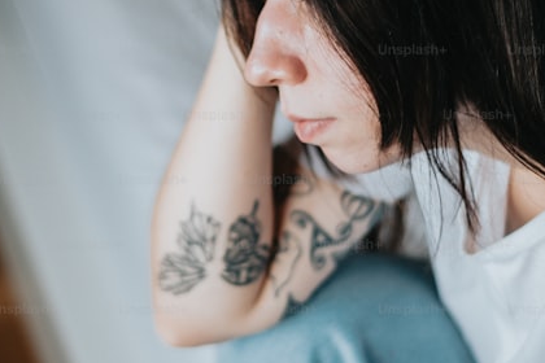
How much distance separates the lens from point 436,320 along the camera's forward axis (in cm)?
92

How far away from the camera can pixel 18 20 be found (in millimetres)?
1502

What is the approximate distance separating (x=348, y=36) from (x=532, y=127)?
143mm

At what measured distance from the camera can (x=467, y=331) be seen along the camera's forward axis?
36.9 inches

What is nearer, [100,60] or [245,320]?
[245,320]

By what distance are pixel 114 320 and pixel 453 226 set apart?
1.46ft

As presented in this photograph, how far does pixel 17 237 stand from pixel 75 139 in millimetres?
278

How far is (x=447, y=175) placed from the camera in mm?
798

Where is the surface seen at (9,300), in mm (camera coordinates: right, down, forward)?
(-399, 180, 1623)

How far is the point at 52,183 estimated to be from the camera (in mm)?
1331

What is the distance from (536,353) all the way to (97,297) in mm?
561

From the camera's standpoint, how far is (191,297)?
2.99ft

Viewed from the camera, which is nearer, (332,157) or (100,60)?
(332,157)

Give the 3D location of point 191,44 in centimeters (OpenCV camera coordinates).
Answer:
(-9, -14, 115)

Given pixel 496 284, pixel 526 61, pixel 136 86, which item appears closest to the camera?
pixel 526 61

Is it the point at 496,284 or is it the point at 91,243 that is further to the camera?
the point at 91,243

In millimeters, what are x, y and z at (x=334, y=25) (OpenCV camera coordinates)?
(40, -101, 707)

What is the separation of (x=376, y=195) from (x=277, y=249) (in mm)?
99

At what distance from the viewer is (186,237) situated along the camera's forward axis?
92cm

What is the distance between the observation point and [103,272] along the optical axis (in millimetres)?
1201

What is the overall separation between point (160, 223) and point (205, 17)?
1.05ft

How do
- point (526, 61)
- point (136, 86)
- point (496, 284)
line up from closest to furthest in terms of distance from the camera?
point (526, 61) < point (496, 284) < point (136, 86)

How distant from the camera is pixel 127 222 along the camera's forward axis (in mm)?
1083
